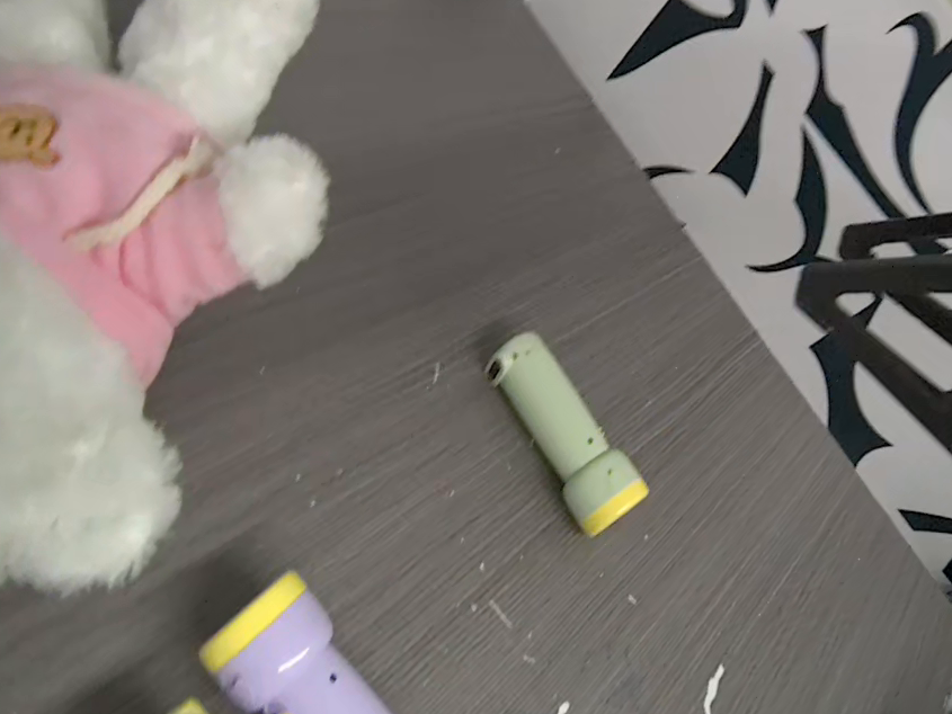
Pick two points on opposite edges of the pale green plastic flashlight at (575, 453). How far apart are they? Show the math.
Real size ~ 12.1 cm
Edge pixels: (499, 349), (621, 516)
Size in pixels = sqrt((621 - 499)**2 + (516 - 349)**2) = 207 px
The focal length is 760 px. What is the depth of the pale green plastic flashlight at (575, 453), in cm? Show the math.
Distance from the camera = focal length * real size / size in pixels = 760 * 12.1 / 207 = 44.4 cm
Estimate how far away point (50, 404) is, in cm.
25.0
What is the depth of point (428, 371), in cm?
46.6
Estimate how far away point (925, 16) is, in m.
0.61
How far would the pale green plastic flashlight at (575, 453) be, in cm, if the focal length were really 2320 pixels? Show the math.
Distance from the camera = focal length * real size / size in pixels = 2320 * 12.1 / 207 = 135.6 cm
